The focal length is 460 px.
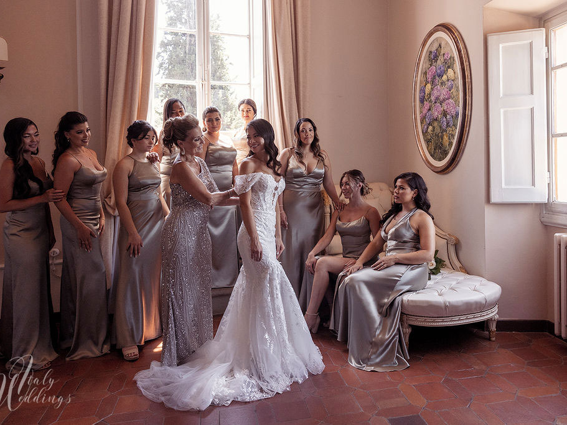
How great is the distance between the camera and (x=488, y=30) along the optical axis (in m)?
3.72

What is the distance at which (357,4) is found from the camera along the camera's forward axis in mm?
5274

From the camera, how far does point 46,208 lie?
3570mm

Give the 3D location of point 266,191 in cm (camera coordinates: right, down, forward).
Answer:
(-11, -13, 300)

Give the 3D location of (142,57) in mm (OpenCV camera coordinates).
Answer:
(-1346, -1478, 4393)

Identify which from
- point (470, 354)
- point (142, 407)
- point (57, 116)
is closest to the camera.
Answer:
point (142, 407)

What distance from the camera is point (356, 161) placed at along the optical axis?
5371 millimetres

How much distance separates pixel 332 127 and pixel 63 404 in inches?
149

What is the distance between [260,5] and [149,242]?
9.65ft

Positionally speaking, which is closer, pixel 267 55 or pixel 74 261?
pixel 74 261

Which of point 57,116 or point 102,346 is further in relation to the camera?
point 57,116

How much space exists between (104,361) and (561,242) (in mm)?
3523

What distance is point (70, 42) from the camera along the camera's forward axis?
4319 millimetres

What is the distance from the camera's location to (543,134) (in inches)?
146

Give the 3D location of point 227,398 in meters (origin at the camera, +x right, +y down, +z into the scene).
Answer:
(-0.33, 1.10, 2.71)

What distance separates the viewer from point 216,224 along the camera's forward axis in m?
4.43

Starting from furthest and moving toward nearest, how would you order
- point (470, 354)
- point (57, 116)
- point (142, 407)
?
point (57, 116) > point (470, 354) > point (142, 407)

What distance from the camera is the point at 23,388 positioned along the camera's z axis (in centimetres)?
304

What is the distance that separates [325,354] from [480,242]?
5.31ft

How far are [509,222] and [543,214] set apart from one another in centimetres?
27

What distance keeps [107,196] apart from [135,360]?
5.28 ft

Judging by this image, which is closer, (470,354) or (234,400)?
(234,400)

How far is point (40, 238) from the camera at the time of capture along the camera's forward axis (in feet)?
11.4
